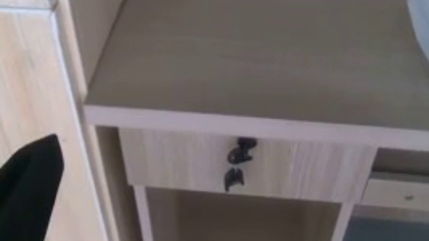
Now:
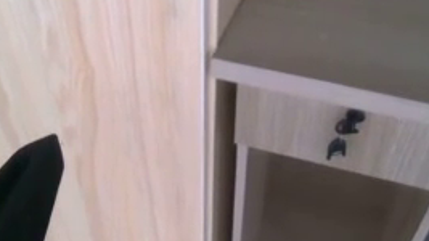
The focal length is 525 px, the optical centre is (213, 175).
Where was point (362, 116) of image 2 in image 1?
[253, 142]
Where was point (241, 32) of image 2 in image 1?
[114, 69]
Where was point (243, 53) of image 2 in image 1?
[118, 94]
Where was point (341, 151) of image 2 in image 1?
[239, 180]
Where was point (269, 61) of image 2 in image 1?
[146, 99]
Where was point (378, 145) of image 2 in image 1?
[275, 167]
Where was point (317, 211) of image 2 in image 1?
[236, 223]
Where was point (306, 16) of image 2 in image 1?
[181, 42]
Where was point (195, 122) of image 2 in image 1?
[81, 171]
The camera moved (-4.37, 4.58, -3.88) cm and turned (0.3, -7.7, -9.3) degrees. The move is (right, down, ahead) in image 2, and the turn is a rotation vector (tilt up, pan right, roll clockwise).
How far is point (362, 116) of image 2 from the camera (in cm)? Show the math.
Same point in image 1: (253, 142)
Lens distortion: small
With the camera's turn undone = (253, 142) rotated by (-0.3, 7.7, 9.3) degrees = (330, 157)
Parallax in y = 157 - 116 = 41 px
Pixels from centre = 157 - 175 = -18 px
Depth = (focal length × move down - pixels from centre × move ahead) / parallax = (525 × 4.58 - (-18) × (-3.88)) / 41 = (2404.5 - 69.84) / 41 = 2334.66 / 41 = 56.9 cm
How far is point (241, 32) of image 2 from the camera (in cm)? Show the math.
Same point in image 1: (114, 69)
Lens distortion: small
With the camera's turn undone = (114, 69) rotated by (-0.3, 7.7, 9.3) degrees = (203, 65)
Parallax in x = 203 - 241 = -38 px
Pixels from centre = 203 - 213 = -10 px
Depth = (focal length × move right - pixels from centre × move ahead) / parallax = (525 × (-4.37) - (-10) × (-3.88)) / (-38) = (-2294.25 - 38.8) / (-38) = -2333.05 / (-38) = 61.4 cm
